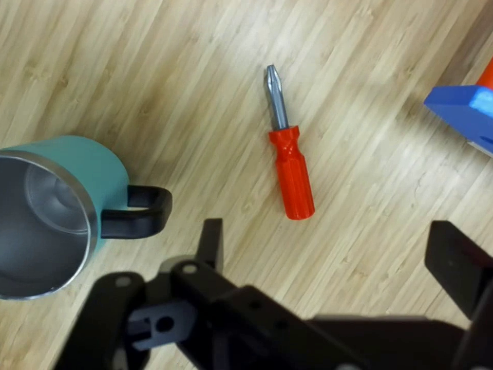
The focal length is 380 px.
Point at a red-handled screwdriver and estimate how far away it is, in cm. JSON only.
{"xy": [286, 145], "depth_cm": 30.6}
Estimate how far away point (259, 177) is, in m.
0.331
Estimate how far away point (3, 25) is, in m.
0.282
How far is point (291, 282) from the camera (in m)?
0.362
